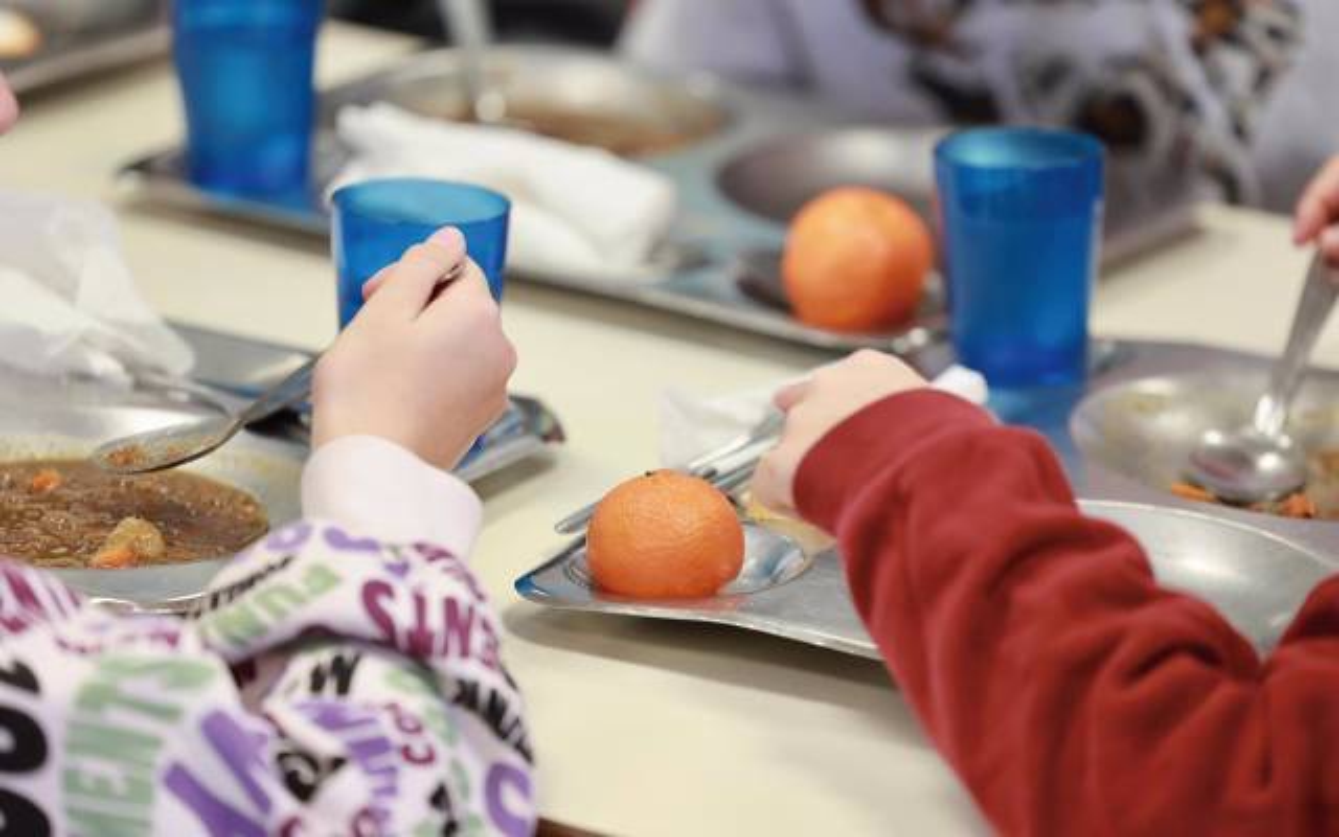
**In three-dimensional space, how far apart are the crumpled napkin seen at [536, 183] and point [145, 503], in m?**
0.292 meters

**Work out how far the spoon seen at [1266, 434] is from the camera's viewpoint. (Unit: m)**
1.209 meters

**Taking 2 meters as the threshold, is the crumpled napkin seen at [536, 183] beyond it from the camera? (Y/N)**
N

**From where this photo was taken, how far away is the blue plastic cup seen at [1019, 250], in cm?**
122.7 centimeters

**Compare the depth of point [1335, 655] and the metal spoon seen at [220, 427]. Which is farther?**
the metal spoon seen at [220, 427]

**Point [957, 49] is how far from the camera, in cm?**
164.4 centimeters

